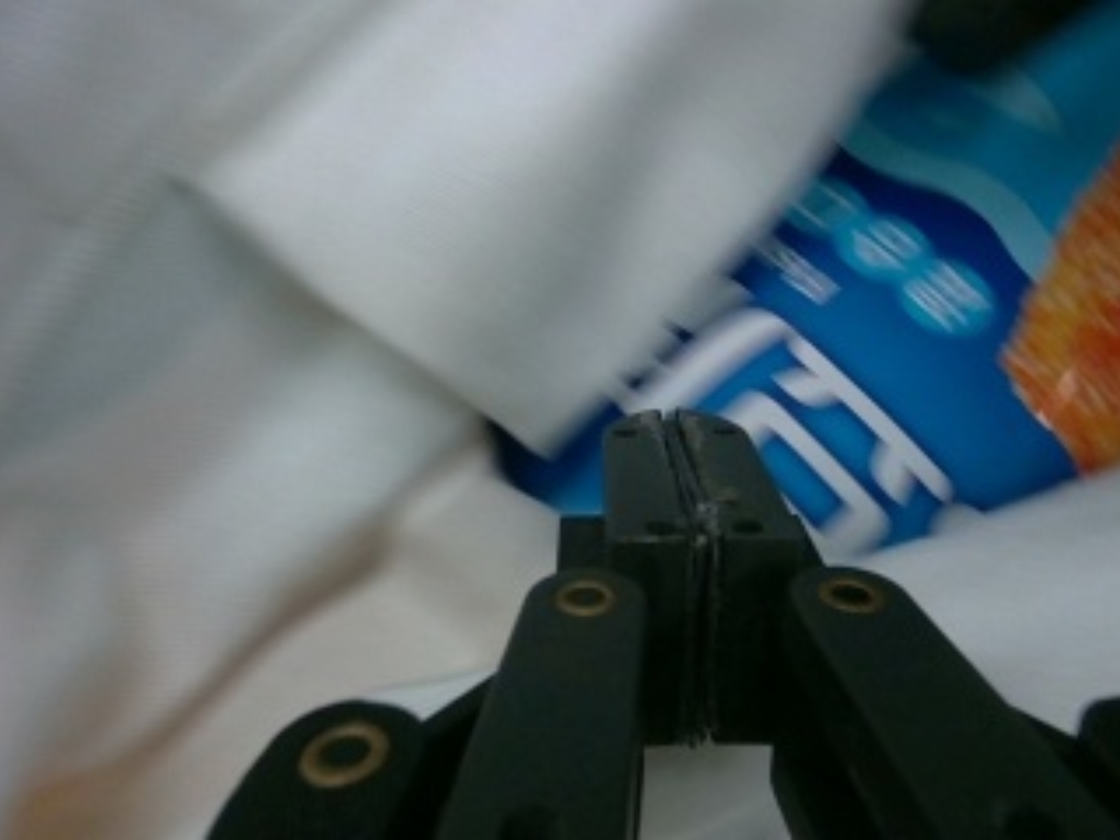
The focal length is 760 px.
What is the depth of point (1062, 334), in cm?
14.1
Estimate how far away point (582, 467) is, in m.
0.139
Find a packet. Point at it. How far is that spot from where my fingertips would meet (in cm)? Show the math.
Where the fingertips would meet: pixel (673, 470), depth: about 11.4 cm
Packet: pixel (1027, 299), depth: about 14.2 cm
Ahead = object depth - fingertip depth = 14.2 - 11.4 = 2.8 cm
Right of the fingertips: about 6.9 cm
Down from the fingertips: about -3.0 cm
Total distance = sqrt(ahead^2 + right^2 + down^2) = sqrt(2.8^2 + 6.9^2 + (-3.0)^2) = 8.0 cm
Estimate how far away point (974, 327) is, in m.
0.141
